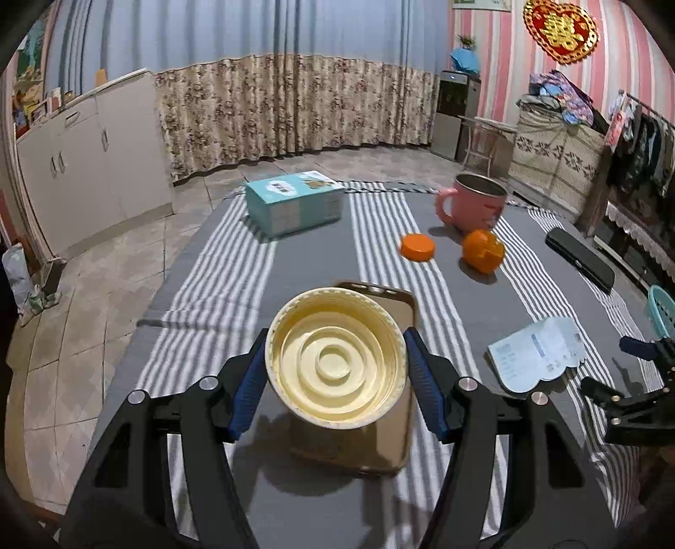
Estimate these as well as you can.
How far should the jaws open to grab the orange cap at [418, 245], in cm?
Roughly 4.1 centimeters.
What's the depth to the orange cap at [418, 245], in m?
It's roughly 0.273 meters from the lens.
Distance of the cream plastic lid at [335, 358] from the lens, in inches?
Estimated at 4.0 inches.
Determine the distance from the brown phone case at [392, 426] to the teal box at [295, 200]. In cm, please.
About 24.0 centimeters, straight-line.
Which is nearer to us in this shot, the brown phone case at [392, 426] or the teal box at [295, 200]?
The brown phone case sits closer.
